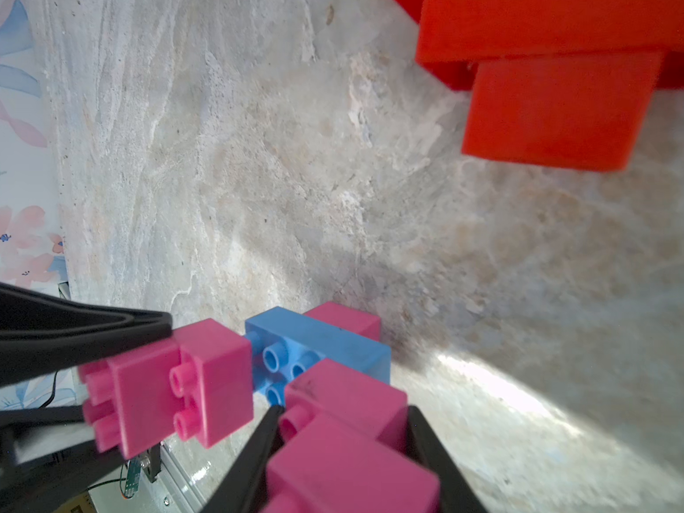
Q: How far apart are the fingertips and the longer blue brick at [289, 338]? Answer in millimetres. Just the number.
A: 36
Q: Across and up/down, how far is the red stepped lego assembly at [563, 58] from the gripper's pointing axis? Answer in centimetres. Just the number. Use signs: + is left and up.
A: (-4.2, 9.4)
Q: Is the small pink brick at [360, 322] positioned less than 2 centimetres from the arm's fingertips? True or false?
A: false
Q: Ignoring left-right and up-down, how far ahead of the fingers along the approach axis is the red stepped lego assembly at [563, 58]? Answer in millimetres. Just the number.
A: 6
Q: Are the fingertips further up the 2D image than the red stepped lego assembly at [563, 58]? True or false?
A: false
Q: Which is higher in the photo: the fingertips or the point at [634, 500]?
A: the fingertips
